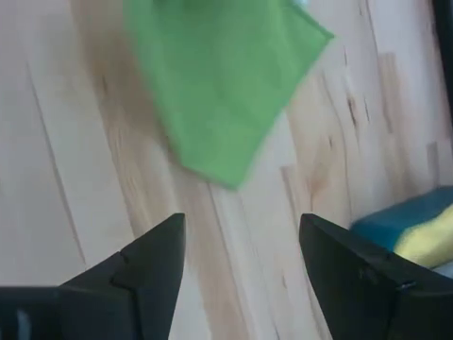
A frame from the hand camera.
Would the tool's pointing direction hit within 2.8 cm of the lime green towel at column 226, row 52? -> no
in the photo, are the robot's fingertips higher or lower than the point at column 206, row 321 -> higher
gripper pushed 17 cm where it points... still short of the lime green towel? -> yes
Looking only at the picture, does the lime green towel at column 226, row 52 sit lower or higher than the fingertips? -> higher
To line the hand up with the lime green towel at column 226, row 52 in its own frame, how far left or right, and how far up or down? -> right: 0.1 cm, up: 5.9 cm
